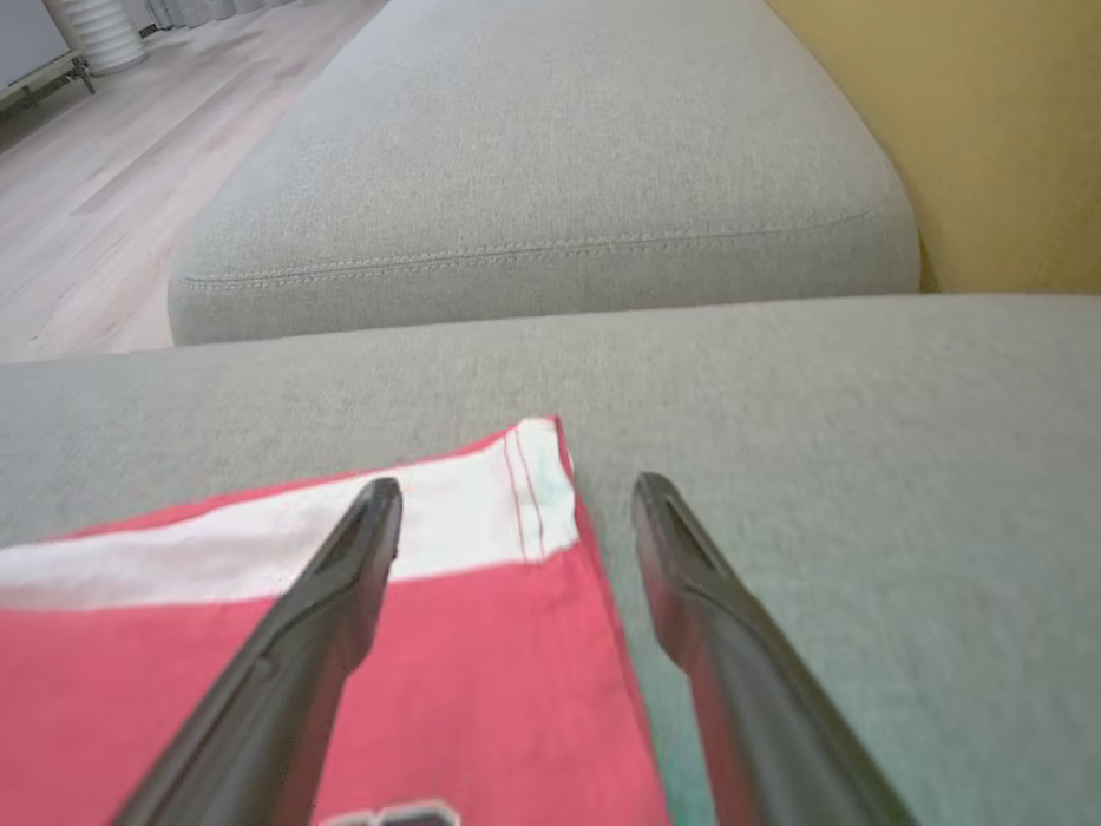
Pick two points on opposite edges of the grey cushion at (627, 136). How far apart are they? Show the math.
Actual size: about 48.5 cm
Edge pixels: (242, 164), (859, 120)
Apparent size = sqrt((859 - 242)^2 + (164 - 120)^2) = 619 px
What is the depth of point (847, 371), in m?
0.212
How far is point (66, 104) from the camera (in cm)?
232.5
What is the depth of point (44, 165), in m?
1.801
